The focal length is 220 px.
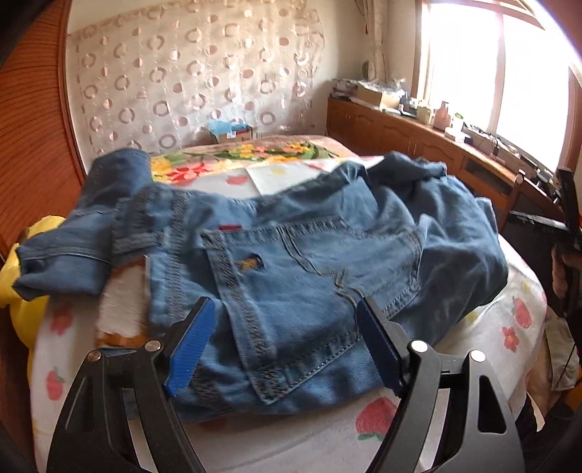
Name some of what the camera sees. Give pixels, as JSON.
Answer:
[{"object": "yellow plush toy", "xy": [28, 318]}, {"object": "crumpled blue denim pants", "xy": [313, 262]}, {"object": "bed", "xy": [383, 428]}]

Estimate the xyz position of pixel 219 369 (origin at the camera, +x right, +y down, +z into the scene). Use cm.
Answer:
(-3.7, 6.9, 11.1)

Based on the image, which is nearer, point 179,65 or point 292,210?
point 292,210

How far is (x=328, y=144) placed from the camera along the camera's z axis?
52.57 inches

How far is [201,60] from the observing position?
4.069 feet

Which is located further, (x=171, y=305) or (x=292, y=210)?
(x=292, y=210)

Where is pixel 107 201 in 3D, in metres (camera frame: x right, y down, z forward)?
(-0.227, -0.058, 0.219)

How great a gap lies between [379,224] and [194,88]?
1.898 meters

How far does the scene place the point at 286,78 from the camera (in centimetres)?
157.9

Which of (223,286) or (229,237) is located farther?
(229,237)

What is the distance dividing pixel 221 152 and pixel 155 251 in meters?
1.157

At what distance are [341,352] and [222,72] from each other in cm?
201.4

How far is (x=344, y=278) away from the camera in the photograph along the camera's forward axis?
16.7cm

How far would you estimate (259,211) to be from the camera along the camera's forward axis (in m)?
0.239

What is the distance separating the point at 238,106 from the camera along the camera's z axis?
1644mm

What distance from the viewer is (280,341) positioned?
0.128 meters

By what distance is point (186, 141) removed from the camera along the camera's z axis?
164.8 cm

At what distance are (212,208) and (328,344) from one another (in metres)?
0.146
